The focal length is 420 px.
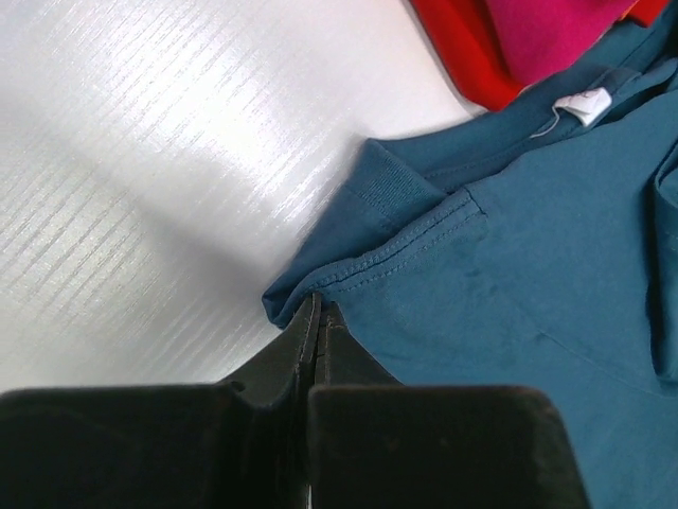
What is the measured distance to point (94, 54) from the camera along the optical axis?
12.4 cm

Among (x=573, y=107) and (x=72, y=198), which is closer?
(x=72, y=198)

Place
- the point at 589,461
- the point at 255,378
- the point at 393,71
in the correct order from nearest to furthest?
1. the point at 255,378
2. the point at 393,71
3. the point at 589,461

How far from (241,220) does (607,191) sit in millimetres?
160

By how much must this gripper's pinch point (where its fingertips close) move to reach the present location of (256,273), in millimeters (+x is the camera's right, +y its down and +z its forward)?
(-25, -14, 4)

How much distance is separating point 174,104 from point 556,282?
0.17 meters

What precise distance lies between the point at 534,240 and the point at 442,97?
0.235ft

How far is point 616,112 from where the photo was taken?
0.17 meters

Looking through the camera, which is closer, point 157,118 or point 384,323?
point 157,118

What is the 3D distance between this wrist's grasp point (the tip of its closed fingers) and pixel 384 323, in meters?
0.02

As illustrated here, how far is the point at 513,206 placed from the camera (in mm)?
165

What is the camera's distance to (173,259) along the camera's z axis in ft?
0.47

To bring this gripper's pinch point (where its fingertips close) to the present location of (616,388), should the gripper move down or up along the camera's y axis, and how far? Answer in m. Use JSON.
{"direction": "down", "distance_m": 0.049}

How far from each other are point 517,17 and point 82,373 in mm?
188

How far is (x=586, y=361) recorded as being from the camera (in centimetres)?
20.5

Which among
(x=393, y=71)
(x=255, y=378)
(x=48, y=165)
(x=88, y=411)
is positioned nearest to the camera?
(x=88, y=411)

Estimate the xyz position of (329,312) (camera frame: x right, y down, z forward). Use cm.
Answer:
(-0.4, 1.7, 13.1)

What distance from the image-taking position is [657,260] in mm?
206

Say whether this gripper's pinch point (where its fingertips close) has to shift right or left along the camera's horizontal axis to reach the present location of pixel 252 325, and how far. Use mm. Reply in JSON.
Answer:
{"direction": "left", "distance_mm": 27}

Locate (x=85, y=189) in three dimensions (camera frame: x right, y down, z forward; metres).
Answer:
(-0.081, -0.022, 0.130)

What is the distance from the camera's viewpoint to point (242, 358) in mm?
157

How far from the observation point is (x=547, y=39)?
13.8 centimetres

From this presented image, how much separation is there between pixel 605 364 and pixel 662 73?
138mm

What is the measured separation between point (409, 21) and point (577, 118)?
0.08 m

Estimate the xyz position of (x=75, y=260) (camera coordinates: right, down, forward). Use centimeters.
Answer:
(-8.6, 0.0, 13.3)

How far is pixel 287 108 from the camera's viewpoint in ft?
0.48

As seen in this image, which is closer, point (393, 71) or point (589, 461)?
point (393, 71)
